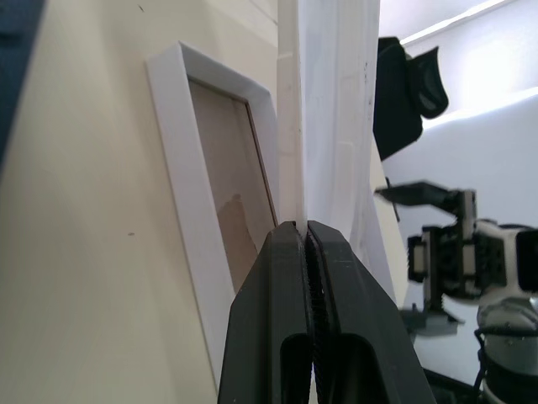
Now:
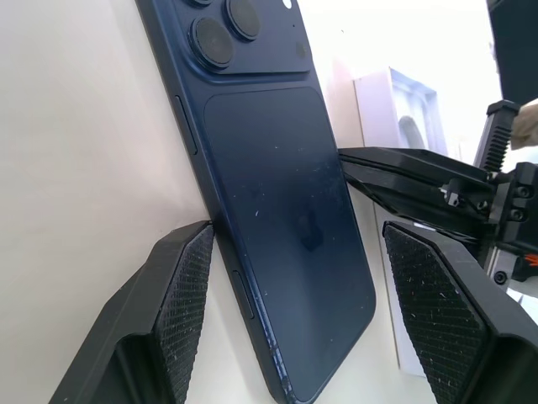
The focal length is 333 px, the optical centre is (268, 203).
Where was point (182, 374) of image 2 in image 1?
on the gripper
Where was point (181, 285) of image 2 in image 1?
on the gripper
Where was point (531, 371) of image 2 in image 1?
on the gripper
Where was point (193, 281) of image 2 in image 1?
on the gripper
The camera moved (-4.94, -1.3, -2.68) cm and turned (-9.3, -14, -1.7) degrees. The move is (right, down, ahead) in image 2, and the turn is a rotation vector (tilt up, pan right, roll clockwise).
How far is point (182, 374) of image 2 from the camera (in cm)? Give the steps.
Match in image 1: it moves with the camera, so can't triangulate
Depth ≈ 7.1 cm
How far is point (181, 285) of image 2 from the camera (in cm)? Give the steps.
Match in image 1: it moves with the camera, so can't triangulate
Depth ≈ 7.2 cm
